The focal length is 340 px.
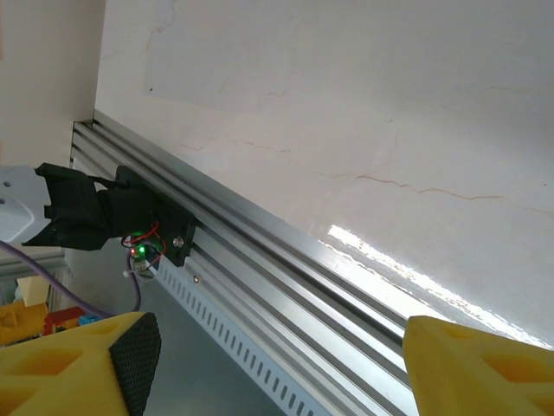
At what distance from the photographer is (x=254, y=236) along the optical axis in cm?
34.8

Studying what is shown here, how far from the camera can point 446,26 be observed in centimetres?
21.6

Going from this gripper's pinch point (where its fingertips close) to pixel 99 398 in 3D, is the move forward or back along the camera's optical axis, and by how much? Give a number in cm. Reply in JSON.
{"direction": "back", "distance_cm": 2.8}

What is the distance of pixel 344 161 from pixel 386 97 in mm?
56

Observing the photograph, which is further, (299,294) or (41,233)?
(41,233)

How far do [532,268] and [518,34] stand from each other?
134mm

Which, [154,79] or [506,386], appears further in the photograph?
[154,79]

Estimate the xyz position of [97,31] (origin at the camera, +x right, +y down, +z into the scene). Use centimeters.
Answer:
(-32.0, -31.7, 60.5)

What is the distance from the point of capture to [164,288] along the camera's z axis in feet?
1.515

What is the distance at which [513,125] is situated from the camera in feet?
0.642

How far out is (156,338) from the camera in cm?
9.3

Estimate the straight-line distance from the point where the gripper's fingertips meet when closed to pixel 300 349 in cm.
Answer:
24.0

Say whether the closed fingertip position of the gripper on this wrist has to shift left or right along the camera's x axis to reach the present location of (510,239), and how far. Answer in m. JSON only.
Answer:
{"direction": "right", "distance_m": 0.138}

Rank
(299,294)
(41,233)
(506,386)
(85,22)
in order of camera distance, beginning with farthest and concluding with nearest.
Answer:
(85,22) → (41,233) → (299,294) → (506,386)

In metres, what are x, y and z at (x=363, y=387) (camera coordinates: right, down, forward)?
(0.072, 0.145, 0.273)

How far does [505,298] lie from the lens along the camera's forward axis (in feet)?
0.668

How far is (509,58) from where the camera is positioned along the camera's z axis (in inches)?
7.67

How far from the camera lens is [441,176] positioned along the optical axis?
0.732 ft

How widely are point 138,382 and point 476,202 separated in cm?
20.9

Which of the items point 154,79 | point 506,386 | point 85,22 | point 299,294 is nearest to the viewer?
point 506,386

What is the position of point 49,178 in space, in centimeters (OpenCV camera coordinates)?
(-23.5, -3.1, 35.0)

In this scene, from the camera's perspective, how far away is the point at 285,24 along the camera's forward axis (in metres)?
0.300

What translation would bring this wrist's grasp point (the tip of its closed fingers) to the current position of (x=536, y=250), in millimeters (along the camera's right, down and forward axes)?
(148, -9, 98)

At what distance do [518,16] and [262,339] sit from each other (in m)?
0.324

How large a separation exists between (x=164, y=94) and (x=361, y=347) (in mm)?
370

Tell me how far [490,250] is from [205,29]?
1.141ft

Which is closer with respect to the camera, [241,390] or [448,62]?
[448,62]
